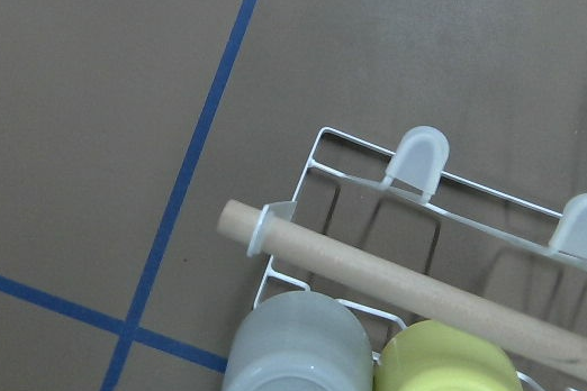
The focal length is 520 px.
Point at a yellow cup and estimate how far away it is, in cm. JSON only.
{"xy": [433, 362], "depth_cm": 20.8}
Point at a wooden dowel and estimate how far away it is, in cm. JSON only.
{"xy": [521, 334], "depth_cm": 17.9}
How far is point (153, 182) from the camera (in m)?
0.367
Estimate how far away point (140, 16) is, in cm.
38.5
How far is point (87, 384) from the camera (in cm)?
34.9
